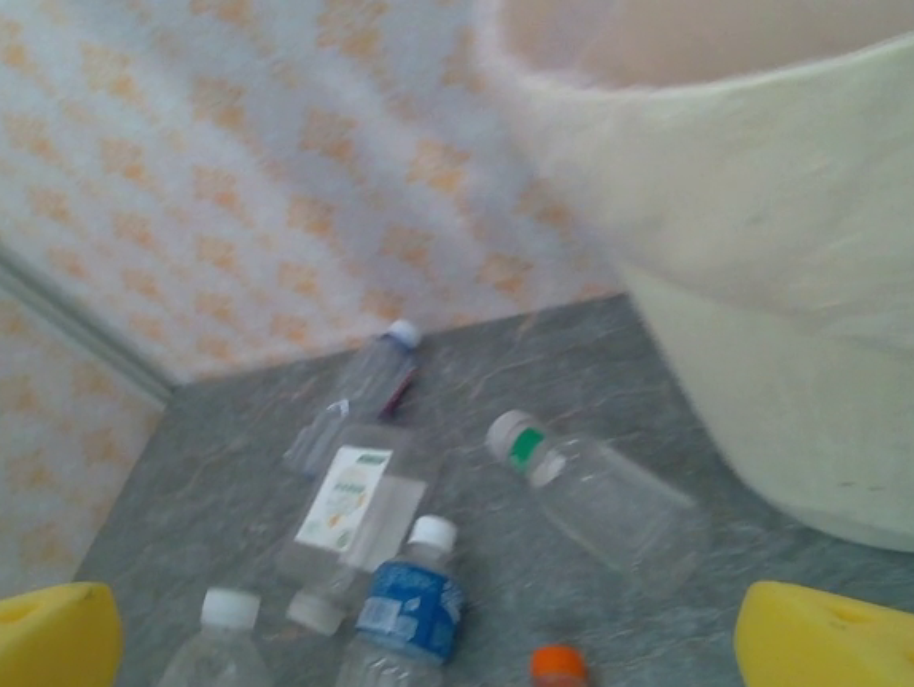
I'd like the real length of the white cap seen at (233, 609), please. (Unit: mm) No need to be exact. Say it as you would aloud.

thirty-two millimetres

